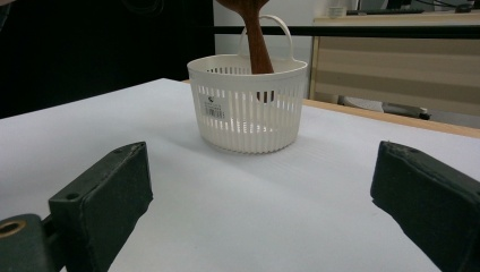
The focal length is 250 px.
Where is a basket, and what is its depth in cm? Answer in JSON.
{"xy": [247, 103], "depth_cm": 27.4}
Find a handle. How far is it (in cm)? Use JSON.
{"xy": [272, 17], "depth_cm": 32.6}
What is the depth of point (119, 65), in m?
1.29
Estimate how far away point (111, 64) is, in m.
1.26
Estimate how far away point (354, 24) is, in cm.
120.9
